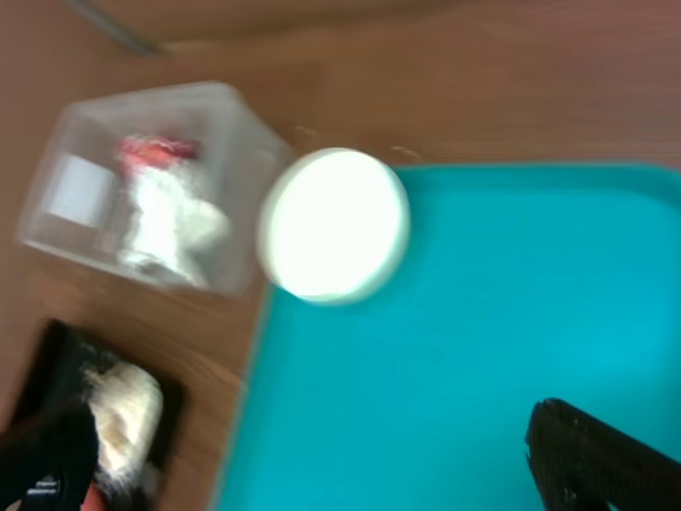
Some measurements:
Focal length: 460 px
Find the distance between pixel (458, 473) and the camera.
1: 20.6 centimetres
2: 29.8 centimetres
2
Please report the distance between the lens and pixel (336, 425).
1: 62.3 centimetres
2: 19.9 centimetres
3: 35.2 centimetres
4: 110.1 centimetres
3
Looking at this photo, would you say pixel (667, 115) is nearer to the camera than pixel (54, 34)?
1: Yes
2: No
1
